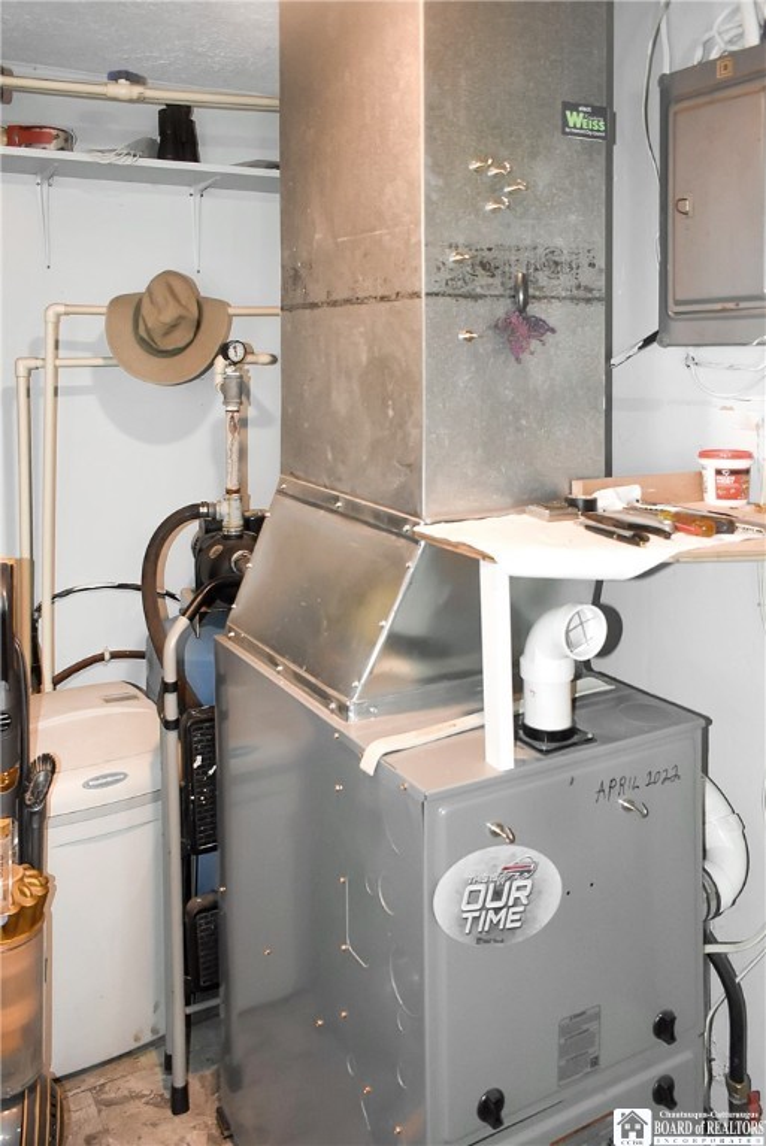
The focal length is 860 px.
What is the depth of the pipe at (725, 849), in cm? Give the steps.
Endpoints: (709, 778), (709, 921)
Physical size: about 23.4 cm
Apparent size = 921 - 778 = 143 px
Depth = focal length * physical size / apparent size = 860 * 23.4 / 143 = 140.7 cm
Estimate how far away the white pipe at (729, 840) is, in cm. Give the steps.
Endpoints: (710, 778), (710, 921)
Physical size: about 23.2 cm
Apparent size = 921 - 778 = 143 px
Depth = focal length * physical size / apparent size = 860 * 23.2 / 143 = 139.5 cm
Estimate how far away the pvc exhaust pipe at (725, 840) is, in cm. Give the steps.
Endpoints: (710, 779), (709, 921)
Physical size: about 23.2 cm
Apparent size = sqrt((710 - 709)^2 + (921 - 779)^2) = 142 px
Depth = focal length * physical size / apparent size = 860 * 23.2 / 142 = 140.5 cm
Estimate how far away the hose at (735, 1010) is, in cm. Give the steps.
Endpoints: (710, 930), (736, 1113)
Physical size: about 30.2 cm
Apparent size = sqrt((736 - 710)^2 + (1113 - 930)^2) = 185 px
Depth = focal length * physical size / apparent size = 860 * 30.2 / 185 = 140.4 cm
